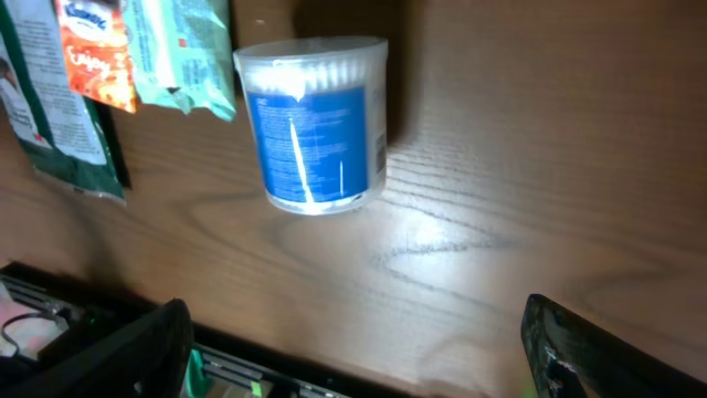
Of the green packet @ (55, 125) and the white container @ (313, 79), which is nearer to your fingertips? Answer in a sentence.
=> Go with the white container.
